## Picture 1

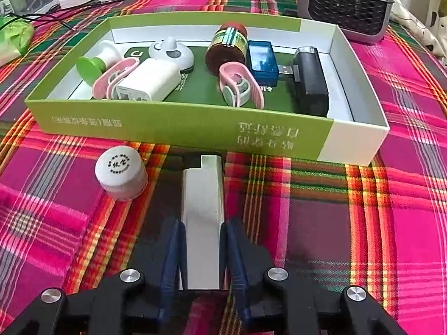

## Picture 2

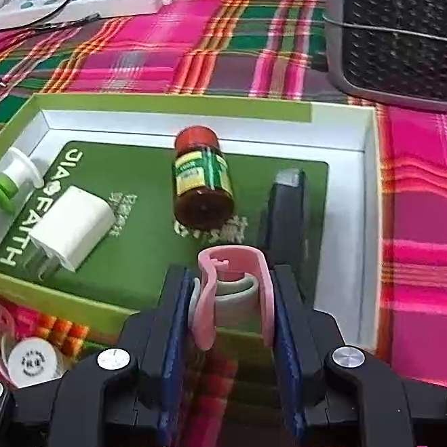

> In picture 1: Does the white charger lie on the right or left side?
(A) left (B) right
(A)
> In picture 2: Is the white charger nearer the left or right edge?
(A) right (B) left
(B)
